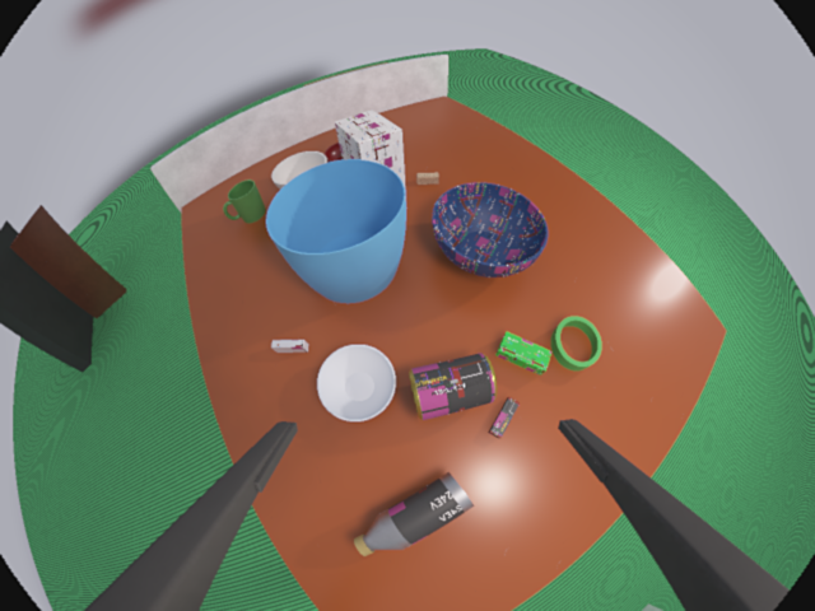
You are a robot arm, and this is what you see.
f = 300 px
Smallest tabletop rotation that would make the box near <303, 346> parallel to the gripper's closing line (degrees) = 2 deg
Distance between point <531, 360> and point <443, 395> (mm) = 161 mm
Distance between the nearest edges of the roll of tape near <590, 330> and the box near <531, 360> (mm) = 14 mm
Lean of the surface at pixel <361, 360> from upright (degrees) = 53 deg
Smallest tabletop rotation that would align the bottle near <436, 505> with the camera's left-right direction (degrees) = 33 deg
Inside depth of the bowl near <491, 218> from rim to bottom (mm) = 84 mm
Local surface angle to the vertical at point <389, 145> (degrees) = 0 deg
